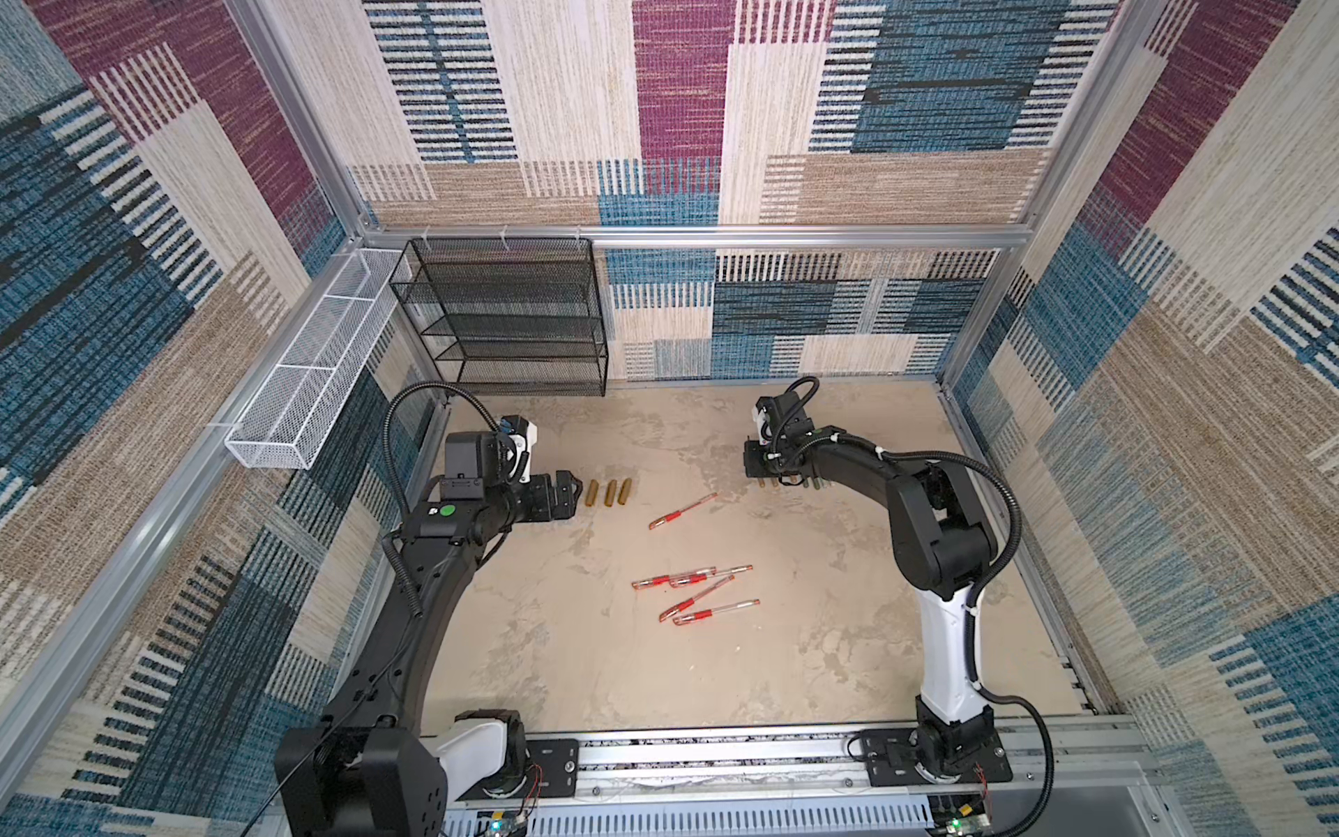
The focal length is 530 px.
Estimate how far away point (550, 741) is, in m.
0.77
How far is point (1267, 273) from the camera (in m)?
0.58
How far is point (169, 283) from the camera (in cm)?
59.8
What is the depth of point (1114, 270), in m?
0.79
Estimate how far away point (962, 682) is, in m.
0.63
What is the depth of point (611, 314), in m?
1.12
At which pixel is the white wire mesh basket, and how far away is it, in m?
(282, 423), 0.713 m
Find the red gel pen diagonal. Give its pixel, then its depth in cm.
(685, 604), 90.2 cm
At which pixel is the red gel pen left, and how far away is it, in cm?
(671, 582), 92.1 cm
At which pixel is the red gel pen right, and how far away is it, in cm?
(697, 576), 93.5 cm
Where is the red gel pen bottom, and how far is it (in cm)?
(694, 615), 88.8 cm
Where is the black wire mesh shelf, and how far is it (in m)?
(528, 313), 1.114 m
